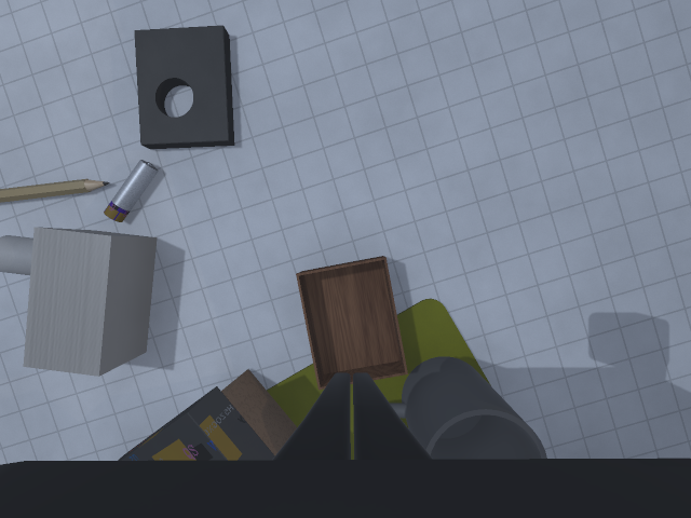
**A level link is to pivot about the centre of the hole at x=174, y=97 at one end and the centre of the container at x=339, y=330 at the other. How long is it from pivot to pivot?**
about 8 in

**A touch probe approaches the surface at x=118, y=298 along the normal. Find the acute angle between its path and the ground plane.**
about 0°

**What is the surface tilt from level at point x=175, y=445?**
about 29°

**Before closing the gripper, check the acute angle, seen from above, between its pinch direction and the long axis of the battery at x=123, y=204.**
about 53°

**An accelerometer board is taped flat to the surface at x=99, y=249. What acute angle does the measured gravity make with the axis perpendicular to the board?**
about 0°

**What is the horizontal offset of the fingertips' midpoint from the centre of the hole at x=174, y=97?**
about 8 in

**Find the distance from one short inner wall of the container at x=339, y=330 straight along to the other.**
about 3 in

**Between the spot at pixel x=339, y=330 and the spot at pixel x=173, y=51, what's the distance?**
about 10 in

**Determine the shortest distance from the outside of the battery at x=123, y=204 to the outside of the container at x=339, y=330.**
about 5 in

